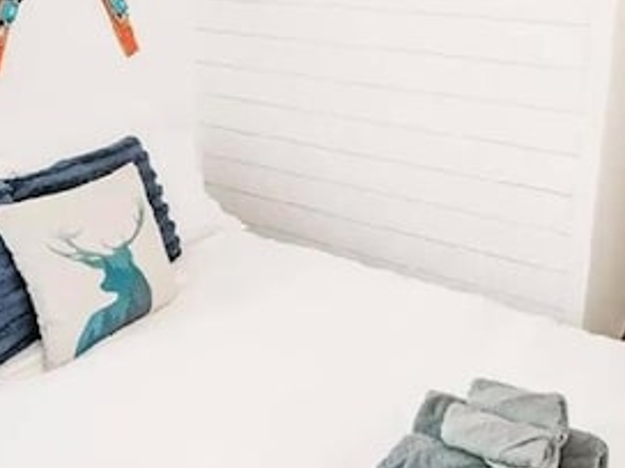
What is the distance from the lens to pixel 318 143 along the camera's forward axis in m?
2.44

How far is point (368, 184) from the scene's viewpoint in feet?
7.76

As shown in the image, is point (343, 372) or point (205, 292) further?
point (205, 292)

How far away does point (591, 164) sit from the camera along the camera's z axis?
6.05 ft

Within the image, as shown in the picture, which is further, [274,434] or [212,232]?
[212,232]

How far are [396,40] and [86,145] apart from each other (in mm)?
1017

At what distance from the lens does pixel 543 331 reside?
1.72 m

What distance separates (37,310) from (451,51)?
132cm

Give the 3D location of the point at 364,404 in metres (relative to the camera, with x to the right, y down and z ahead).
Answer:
(0.12, 0.36, 1.50)

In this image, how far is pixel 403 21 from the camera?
6.75 ft

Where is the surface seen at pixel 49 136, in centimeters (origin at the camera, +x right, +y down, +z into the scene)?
(-80, -32, 219)

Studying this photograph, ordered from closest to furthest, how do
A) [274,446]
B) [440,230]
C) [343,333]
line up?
[274,446] < [343,333] < [440,230]

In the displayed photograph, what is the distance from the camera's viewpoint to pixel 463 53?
197 cm

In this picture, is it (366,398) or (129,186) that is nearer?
(366,398)

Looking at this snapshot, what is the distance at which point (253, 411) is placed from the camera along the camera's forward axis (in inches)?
59.8

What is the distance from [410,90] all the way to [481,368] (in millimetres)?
964

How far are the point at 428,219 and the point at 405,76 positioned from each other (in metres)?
0.50

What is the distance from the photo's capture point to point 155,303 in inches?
73.5

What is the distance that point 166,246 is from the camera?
2060 mm

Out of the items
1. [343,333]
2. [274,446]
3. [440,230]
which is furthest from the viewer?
[440,230]

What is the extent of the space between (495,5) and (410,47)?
33 cm

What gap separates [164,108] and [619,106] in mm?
1669

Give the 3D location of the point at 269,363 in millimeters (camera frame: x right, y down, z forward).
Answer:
(-86, 295, 1664)
